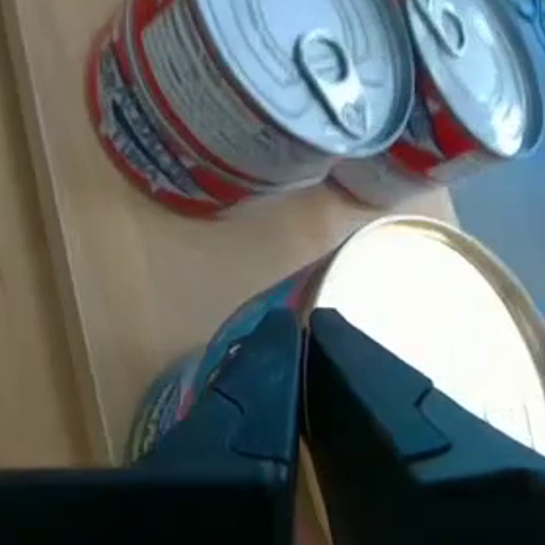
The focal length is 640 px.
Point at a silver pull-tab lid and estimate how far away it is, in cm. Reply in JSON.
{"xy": [339, 90], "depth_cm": 17.9}
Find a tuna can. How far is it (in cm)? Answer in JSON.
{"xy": [269, 41], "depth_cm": 16.5}
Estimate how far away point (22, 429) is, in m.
0.203
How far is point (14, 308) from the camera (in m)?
0.213
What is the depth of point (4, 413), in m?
0.201
